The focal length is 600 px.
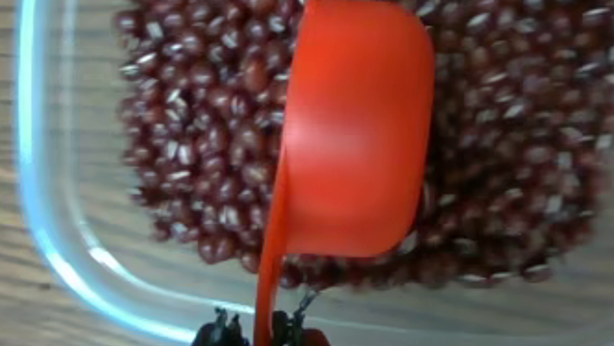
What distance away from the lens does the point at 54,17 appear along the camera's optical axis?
0.21 m

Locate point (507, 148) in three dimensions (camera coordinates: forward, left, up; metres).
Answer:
(0.159, -0.052, 0.006)

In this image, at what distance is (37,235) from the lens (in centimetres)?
22.5

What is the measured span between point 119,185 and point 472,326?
134 millimetres

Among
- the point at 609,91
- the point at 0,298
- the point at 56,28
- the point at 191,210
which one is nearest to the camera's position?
the point at 609,91

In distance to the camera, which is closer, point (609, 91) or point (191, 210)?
point (609, 91)

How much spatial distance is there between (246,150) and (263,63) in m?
0.02

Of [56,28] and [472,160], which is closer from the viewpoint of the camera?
[472,160]

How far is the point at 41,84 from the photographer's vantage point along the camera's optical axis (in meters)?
0.22

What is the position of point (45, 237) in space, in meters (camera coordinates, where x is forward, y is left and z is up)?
(0.225, 0.099, -0.024)

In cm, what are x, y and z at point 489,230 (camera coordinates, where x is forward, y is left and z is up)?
(16.1, -4.8, -1.5)

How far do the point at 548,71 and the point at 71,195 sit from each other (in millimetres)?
168

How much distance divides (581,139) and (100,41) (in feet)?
0.52

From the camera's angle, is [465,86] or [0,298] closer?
[465,86]

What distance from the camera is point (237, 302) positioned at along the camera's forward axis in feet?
0.72

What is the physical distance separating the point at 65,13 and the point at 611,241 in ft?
0.66

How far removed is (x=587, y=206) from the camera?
15.8 cm

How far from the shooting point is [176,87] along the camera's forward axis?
6.69 inches

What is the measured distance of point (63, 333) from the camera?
234 millimetres

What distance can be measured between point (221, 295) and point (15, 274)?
0.276ft

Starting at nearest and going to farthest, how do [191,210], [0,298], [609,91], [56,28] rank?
[609,91]
[191,210]
[56,28]
[0,298]

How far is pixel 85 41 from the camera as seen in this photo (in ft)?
0.69

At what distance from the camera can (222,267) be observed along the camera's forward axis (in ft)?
0.71
